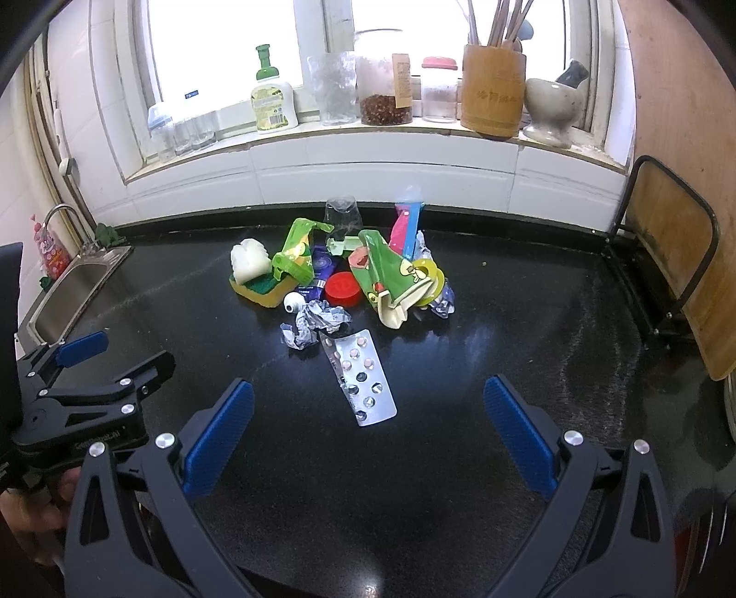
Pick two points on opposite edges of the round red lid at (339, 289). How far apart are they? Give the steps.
Real span ≈ 4.6 cm
Endpoints: (324, 289), (360, 289)
Span in pixels = 360 − 324 = 36 px
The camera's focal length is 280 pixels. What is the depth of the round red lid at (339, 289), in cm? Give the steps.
Depth = focal length × real span / span in pixels = 280 × 4.6 / 36 = 35.8 cm
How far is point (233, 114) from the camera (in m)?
0.428
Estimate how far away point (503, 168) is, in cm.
36.0
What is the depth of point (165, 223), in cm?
55.1
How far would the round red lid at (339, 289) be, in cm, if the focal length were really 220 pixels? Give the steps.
Depth = focal length × real span / span in pixels = 220 × 4.6 / 36 = 28.1 cm
